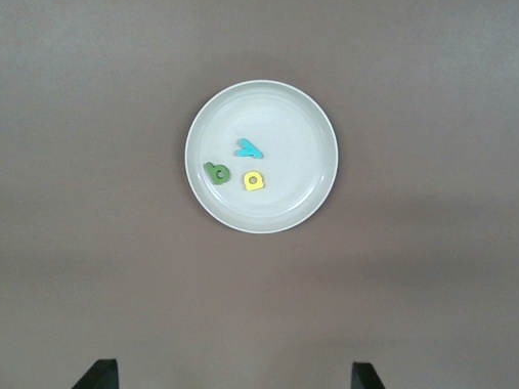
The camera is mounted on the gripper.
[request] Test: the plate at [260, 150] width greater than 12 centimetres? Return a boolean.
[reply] true
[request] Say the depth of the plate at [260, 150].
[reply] approx. 52.8 centimetres
